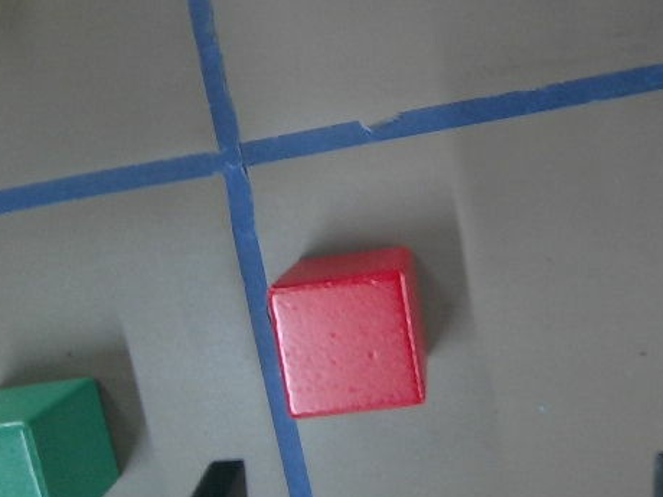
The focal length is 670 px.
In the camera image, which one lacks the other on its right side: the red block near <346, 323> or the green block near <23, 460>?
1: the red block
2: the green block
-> 1
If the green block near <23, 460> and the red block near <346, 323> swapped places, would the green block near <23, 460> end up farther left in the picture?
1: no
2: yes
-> 1
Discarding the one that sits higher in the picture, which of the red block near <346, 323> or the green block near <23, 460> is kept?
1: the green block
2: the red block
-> 1
